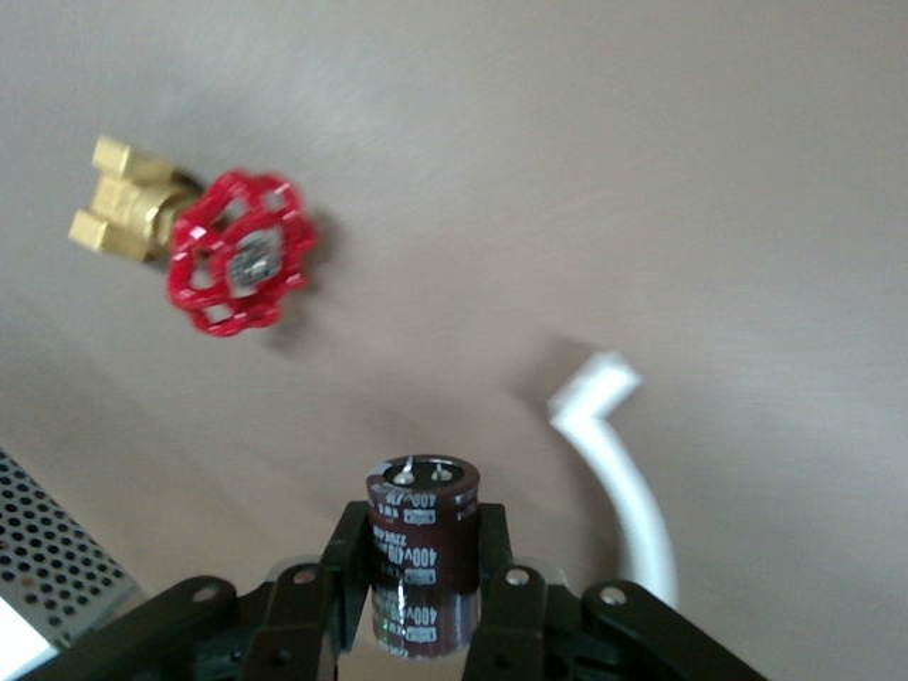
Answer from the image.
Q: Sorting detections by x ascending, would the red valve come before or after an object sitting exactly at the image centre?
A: Before
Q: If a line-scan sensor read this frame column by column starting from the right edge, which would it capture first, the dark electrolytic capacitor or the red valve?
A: The dark electrolytic capacitor
